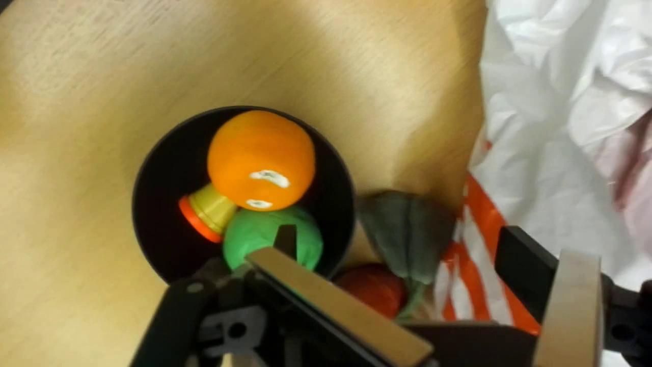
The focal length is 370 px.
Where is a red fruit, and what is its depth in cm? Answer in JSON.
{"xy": [374, 287], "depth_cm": 33.1}
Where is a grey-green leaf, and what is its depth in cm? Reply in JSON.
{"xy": [407, 230], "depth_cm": 34.6}
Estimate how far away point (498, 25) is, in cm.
28.6
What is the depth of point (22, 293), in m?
0.375
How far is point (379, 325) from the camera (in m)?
0.082
